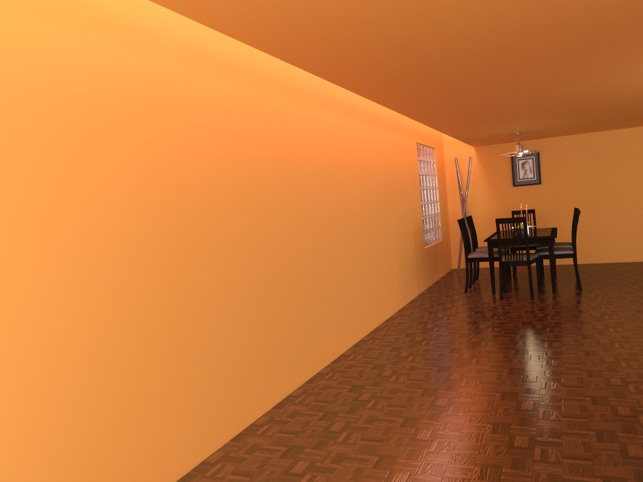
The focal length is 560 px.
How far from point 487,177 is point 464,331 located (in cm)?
402

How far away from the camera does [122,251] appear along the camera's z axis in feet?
6.78

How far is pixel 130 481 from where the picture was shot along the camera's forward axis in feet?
6.68

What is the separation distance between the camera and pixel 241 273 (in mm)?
2818

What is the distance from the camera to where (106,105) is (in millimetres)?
2037

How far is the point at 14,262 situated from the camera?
1.66m

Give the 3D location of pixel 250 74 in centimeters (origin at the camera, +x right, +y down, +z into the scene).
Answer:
(-38, -91, 302)

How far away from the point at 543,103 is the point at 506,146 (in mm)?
3396

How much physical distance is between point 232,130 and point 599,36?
5.82ft

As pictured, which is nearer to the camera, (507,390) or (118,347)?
(118,347)

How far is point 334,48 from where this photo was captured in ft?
7.63

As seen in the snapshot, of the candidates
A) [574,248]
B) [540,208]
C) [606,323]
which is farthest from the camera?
[540,208]

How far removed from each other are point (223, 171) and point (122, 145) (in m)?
0.68

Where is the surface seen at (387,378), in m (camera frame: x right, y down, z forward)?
(0.40, 0.83, 3.36)

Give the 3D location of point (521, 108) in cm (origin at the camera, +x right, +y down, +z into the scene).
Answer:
(162, -108, 451)

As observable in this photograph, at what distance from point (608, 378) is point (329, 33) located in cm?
233

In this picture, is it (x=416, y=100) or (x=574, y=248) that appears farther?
(x=574, y=248)

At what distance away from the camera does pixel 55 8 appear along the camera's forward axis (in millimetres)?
1853

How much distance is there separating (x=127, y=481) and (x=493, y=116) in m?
4.08

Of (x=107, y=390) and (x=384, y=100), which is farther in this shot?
(x=384, y=100)

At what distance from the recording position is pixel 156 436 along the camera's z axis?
2179 millimetres

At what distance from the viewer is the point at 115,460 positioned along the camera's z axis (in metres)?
1.98

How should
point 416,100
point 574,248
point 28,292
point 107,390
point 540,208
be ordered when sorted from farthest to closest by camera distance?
point 540,208 → point 574,248 → point 416,100 → point 107,390 → point 28,292
